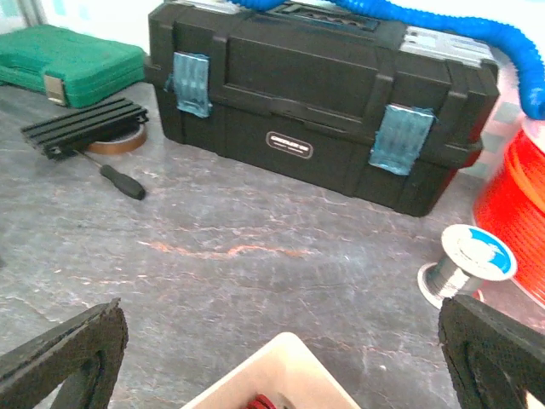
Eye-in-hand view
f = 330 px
What depth would a depth sensor at the camera report for pixel [349, 91]?
=> Estimated at 34.5 cm.
Is pixel [517, 220] located more distant from the camera compared to pixel [212, 316]? (Y/N)
=> Y.
Where along the depth axis is pixel [243, 45], counting from the camera?
=> It's roughly 35.8 cm from the lens.
